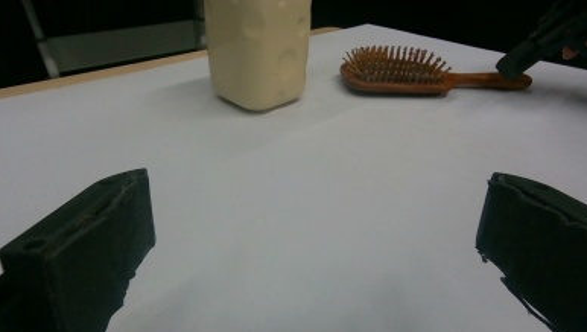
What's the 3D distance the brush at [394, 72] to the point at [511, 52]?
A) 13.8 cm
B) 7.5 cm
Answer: A
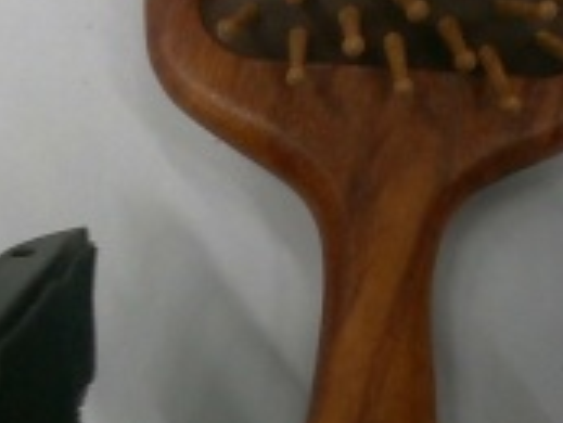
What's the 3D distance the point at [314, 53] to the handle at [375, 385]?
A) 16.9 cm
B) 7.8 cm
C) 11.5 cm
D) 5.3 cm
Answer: D
